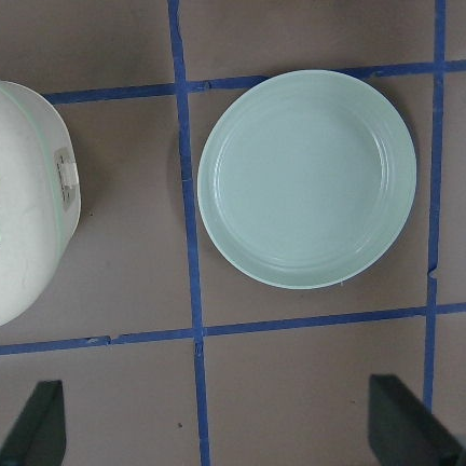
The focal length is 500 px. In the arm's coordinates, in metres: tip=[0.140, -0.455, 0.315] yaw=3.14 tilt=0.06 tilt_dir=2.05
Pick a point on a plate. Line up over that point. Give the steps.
Plate: at (306, 174)
Going straight down, the gripper lands at: (180, 218)
Offset right in the picture ≈ 0.119 m
Offset up in the picture ≈ 0.041 m
Picture right, in the arm's axes = (cos(yaw), sin(yaw)) = (cos(3.14), sin(3.14)) = (-1.000, 0.002)
Picture up, in the arm's axes = (-sin(yaw), cos(yaw)) = (-0.002, -1.000)
Move = offset right × picture right + offset up × picture up = 0.119 × (-1.000, 0.002) + 0.041 × (-0.002, -1.000) = (-0.119, -0.041) m
New position = tip + move = (0.140, -0.455) + (-0.119, -0.041) = (0.021, -0.496) m
Length of the move = √((-0.119)² + (-0.041)²) = 0.126 m
Lined up before the move (within 0.02 m)? 0.126 ≥ 0.02, so no
